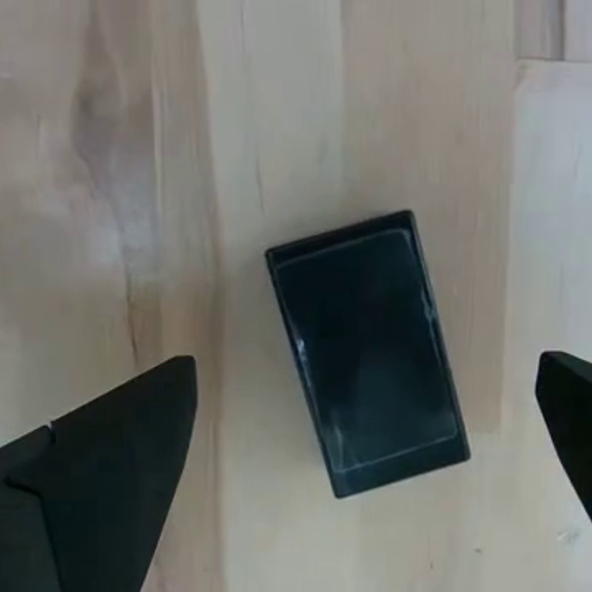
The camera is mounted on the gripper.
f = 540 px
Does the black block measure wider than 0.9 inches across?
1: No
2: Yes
2
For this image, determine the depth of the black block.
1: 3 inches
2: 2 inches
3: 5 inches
3
